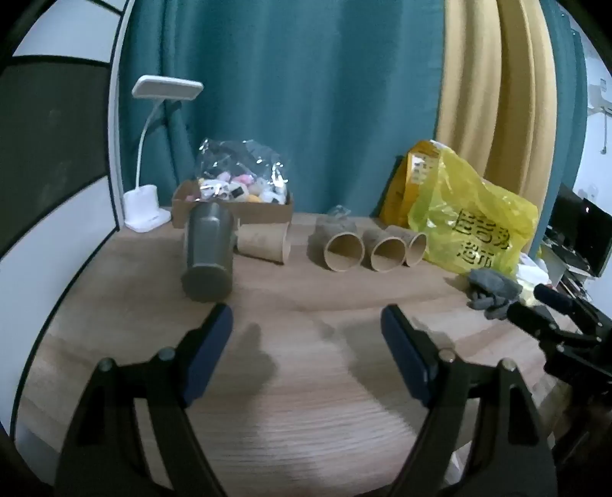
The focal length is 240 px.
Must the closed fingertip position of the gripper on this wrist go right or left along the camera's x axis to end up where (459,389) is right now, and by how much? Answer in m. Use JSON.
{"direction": "right", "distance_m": 0.047}

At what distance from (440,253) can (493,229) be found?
0.15 metres

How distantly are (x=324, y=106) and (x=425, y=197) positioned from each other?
327 millimetres

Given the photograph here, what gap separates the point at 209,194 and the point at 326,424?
0.42 metres

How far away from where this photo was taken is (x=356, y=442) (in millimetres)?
167

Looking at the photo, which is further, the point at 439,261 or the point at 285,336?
the point at 439,261

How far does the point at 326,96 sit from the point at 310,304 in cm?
48.0

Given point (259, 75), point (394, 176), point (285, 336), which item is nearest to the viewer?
point (285, 336)

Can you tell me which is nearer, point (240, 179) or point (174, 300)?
point (174, 300)

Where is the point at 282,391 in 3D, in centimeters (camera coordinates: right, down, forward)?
(-2.3, 14.9, 21.2)

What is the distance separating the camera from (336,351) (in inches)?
10.54

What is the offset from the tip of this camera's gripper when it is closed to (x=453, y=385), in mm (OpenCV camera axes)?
(46, 8, -78)

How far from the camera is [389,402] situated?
0.685ft

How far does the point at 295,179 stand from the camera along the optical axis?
595 millimetres

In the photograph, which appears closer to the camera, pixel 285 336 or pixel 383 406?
pixel 383 406

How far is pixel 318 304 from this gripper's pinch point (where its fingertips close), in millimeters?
213

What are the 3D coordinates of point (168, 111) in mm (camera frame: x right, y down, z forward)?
(-294, -295, 382)

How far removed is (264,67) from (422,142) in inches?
15.95

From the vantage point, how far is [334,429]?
0.18 metres

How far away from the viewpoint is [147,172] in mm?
452

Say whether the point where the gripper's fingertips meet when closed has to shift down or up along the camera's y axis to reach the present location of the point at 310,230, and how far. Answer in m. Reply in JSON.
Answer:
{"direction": "up", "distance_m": 0.075}

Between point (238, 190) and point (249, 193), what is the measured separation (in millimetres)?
35

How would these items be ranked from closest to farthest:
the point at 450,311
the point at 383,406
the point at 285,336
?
the point at 383,406 → the point at 285,336 → the point at 450,311

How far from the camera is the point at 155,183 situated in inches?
18.62

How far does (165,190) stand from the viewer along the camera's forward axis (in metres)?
0.49

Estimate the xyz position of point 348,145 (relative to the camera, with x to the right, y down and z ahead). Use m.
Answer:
(0.111, -0.262, 0.552)

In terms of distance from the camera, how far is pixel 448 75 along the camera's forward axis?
460 millimetres
